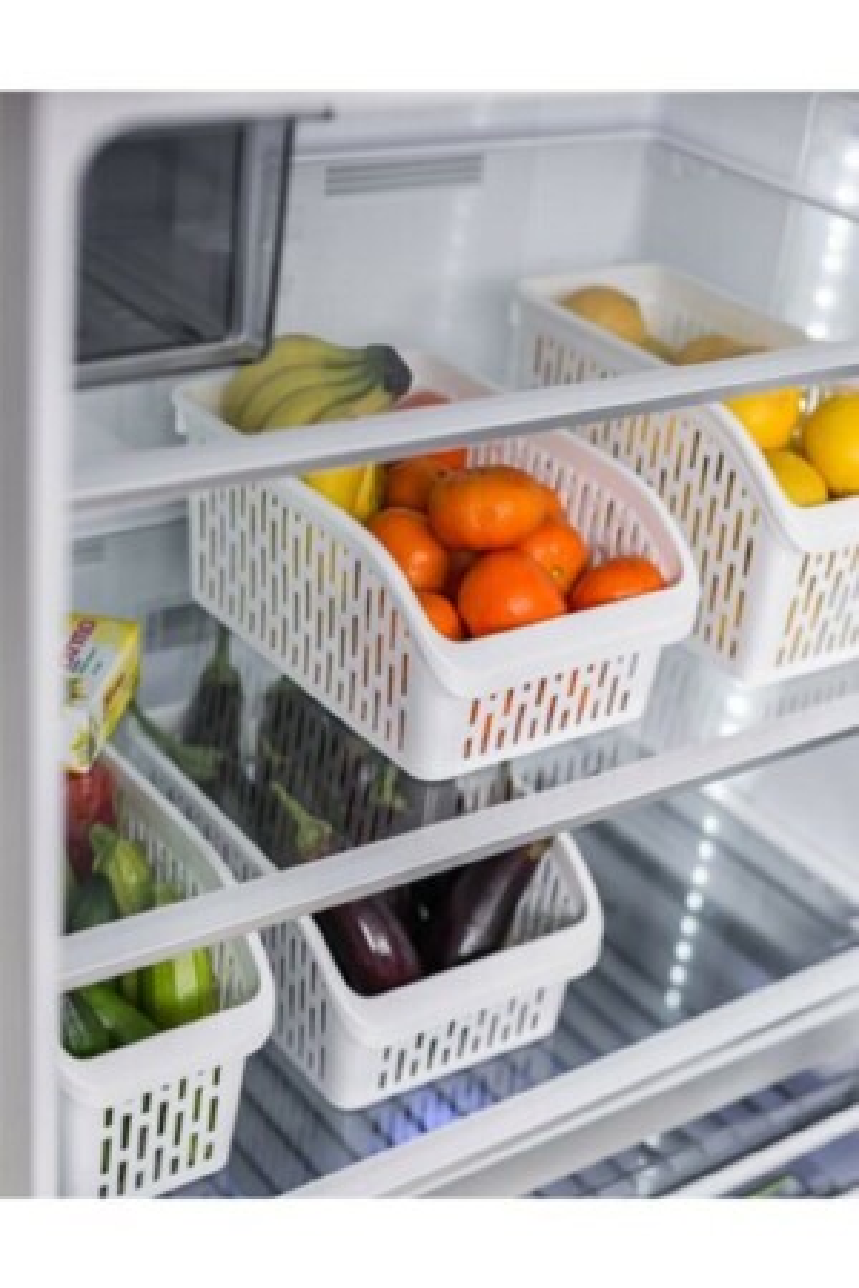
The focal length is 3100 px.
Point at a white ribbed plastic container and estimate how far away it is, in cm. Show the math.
Location: (387, 631)
Edge pixels: (193, 556), (680, 636)
Size in the image = √((680 − 193)² + (636 − 556)²) = 494 px
Physical size ≈ 27.0 cm
Distance from the camera = focal length × physical size / size in the image = 3100 × 27.0 / 494 = 169.4 cm
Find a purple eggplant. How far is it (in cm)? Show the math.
Location: (356, 920)
Edge pixels: (279, 785), (396, 986)
Size in the image = √((396 − 279)² + (986 − 785)²) = 233 px
Physical size ≈ 13.5 cm
Distance from the camera = focal length × physical size / size in the image = 3100 × 13.5 / 233 = 179.6 cm
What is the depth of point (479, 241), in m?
1.91
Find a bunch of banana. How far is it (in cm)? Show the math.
Location: (322, 399)
Edge pixels: (261, 359), (382, 473)
Size in the image = √((382 − 261)² + (473 − 359)²) = 166 px
Physical size ≈ 8.9 cm
Distance from the camera = focal length × physical size / size in the image = 3100 × 8.9 / 166 = 166.2 cm
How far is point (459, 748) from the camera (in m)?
1.68
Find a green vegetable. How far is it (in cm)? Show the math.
Location: (178, 980)
Edge pixels: (167, 885), (181, 1023)
Size in the image = √((181 − 167)² + (1023 − 885)²) = 139 px
Physical size ≈ 7.6 cm
Distance from the camera = focal length × physical size / size in the image = 3100 × 7.6 / 139 = 169.5 cm
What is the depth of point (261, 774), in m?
1.80
